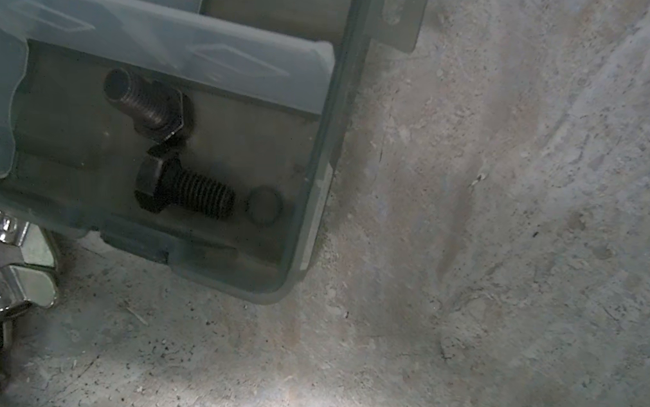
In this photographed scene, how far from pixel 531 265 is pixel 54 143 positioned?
0.202 meters

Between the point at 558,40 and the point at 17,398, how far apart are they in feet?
0.853

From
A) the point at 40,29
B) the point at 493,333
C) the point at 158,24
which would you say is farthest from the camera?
the point at 40,29

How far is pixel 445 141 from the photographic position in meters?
0.170

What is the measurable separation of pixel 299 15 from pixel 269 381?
13.7 centimetres

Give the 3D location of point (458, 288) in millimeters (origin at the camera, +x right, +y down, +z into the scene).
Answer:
(50, 31, 161)

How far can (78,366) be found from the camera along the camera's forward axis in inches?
7.03

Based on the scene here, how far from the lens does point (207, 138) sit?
18.2 centimetres

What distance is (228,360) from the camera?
0.557 ft

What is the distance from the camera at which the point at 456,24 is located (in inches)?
6.94

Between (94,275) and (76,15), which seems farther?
(94,275)

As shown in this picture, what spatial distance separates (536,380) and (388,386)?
2.07 inches

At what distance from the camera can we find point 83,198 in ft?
0.612

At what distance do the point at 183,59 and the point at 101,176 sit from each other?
6.4 cm

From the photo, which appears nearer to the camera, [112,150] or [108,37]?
[108,37]

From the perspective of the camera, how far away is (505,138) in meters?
0.167

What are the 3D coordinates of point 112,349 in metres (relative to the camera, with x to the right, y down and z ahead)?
(-0.091, 0.059, 0.177)

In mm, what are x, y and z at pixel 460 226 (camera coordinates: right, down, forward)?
(50, 9, 165)

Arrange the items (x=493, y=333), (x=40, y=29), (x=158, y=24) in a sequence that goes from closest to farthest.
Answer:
(x=158, y=24), (x=493, y=333), (x=40, y=29)

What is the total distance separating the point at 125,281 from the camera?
0.181 m

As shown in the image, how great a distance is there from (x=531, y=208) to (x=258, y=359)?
0.116m

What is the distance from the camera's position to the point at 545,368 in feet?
0.502

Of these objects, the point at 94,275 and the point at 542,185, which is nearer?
the point at 542,185
